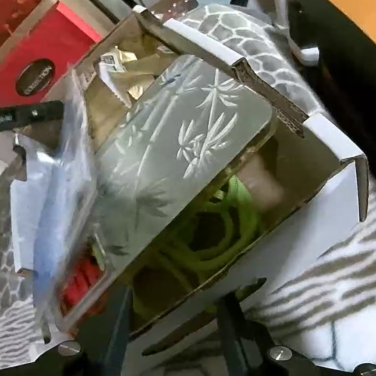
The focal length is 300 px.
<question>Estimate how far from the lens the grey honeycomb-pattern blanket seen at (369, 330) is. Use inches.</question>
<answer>4.4 in.</answer>
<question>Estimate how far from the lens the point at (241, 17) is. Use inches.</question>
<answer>10.6 in.</answer>
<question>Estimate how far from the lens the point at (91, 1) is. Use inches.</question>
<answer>30.9 in.</answer>
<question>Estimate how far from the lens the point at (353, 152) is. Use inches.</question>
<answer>3.6 in.</answer>
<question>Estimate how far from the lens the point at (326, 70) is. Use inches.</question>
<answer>10.2 in.</answer>
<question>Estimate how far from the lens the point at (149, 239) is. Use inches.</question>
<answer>4.7 in.</answer>
